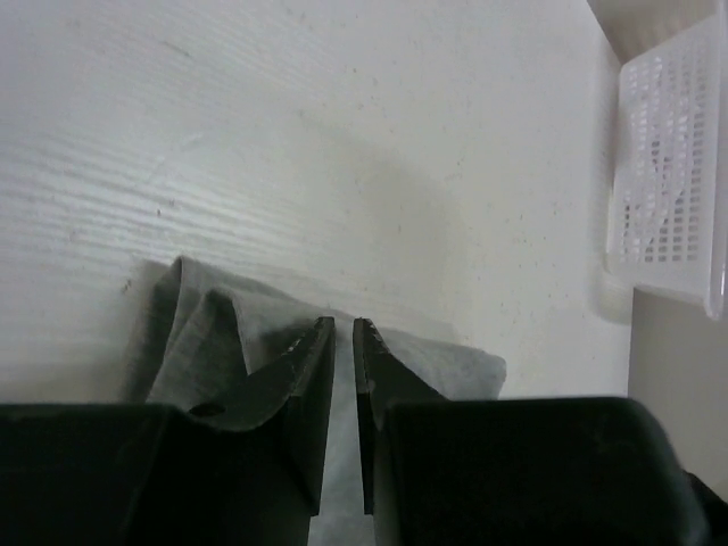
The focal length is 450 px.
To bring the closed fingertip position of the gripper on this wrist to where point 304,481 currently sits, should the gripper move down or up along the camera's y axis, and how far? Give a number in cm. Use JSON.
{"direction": "down", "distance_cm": 2.5}

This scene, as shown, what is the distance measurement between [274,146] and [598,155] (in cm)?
46.5

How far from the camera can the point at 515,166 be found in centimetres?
35.8

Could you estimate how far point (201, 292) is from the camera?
0.166 metres

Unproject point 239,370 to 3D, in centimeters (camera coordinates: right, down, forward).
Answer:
(-4.7, 3.7, 17.8)

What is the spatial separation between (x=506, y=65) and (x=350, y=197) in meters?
0.211

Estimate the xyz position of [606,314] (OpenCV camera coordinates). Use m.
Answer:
(0.319, 0.045, 0.559)

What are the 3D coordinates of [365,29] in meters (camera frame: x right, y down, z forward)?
(0.005, -0.130, 0.228)

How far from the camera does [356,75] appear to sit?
0.224 meters

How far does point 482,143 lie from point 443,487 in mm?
322

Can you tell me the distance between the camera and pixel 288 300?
19.4 centimetres

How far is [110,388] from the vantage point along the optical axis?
145 mm

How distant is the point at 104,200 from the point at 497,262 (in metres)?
0.273

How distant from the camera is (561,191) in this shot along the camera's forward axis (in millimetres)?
434

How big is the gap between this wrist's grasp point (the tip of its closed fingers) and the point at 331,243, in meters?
0.074

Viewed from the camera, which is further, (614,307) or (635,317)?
(635,317)

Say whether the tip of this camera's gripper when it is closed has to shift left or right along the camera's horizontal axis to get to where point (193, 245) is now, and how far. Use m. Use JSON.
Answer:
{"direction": "left", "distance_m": 0.056}

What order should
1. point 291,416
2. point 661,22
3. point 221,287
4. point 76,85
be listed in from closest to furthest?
point 291,416, point 76,85, point 221,287, point 661,22

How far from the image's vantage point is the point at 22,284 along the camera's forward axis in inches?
5.02

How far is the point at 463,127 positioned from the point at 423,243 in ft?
0.301

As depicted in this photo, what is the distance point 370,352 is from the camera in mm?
107

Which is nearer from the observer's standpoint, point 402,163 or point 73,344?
point 73,344

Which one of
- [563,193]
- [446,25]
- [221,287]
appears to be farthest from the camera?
[563,193]

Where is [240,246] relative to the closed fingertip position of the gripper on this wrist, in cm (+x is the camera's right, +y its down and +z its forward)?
(-4.2, -3.0, 3.0)

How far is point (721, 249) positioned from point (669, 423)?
0.326 m

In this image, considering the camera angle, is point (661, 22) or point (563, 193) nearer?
point (563, 193)

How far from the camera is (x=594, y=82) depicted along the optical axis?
497 millimetres
